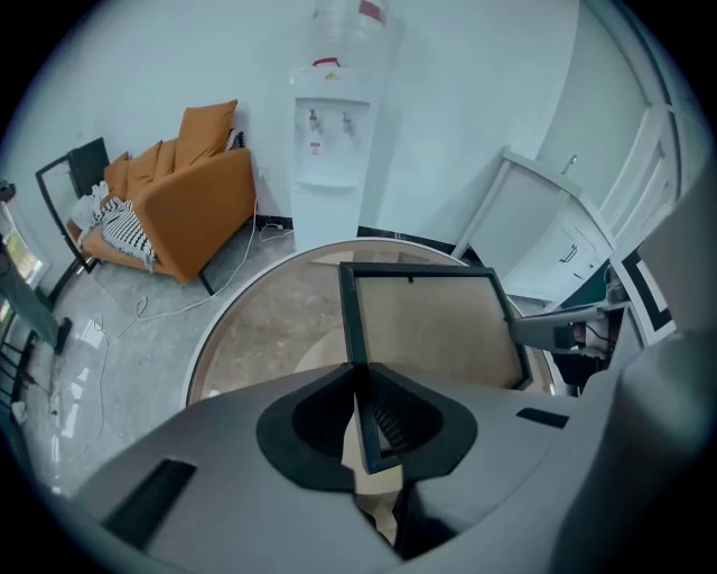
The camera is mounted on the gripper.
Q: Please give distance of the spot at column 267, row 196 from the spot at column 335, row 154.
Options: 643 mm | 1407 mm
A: 643 mm
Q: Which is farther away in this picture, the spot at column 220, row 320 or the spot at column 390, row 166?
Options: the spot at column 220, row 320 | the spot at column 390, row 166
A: the spot at column 390, row 166
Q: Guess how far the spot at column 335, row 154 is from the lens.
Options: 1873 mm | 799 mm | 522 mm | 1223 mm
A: 522 mm
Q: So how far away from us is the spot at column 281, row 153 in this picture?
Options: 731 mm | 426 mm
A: 731 mm
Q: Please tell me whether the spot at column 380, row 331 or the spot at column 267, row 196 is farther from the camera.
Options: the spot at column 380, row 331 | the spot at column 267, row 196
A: the spot at column 267, row 196
